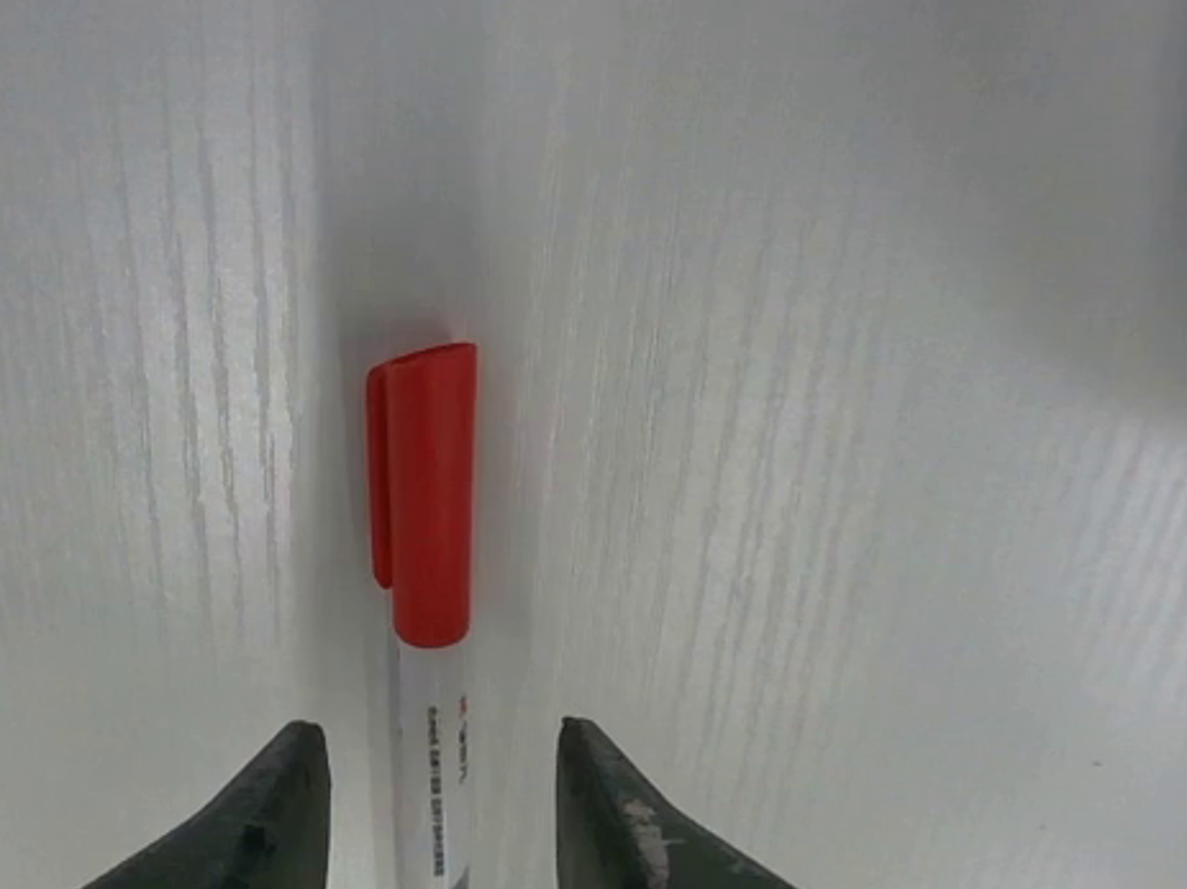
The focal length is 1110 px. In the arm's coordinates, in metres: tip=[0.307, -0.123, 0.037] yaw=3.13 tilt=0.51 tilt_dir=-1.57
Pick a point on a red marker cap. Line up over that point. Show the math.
Red marker cap: pixel (416, 385)
Spot straight below the gripper: (441, 692)
Offset right in the picture ~ -0.004 m
Offset up in the picture ~ 0.047 m
Picture right, in the arm's axes = (cos(yaw), sin(yaw)) = (cos(3.13), sin(3.13)) = (-1.000, 0.012)
Picture up, in the arm's axes = (-sin(yaw), cos(yaw)) = (-0.012, -1.000)
Move = offset right * picture right + offset up * picture up = -0.004 * (-1.000, 0.012) + 0.047 * (-0.012, -1.000) = (0.003, -0.047) m
Goal = tip + move = (0.307, -0.123) + (0.003, -0.047) = (0.310, -0.170) m
Length of the move = sqrt(0.003**2 + (-0.047)**2) = 0.047 m
Lined up before the move (within 0.02 m)? 0.047 >= 0.02, so no
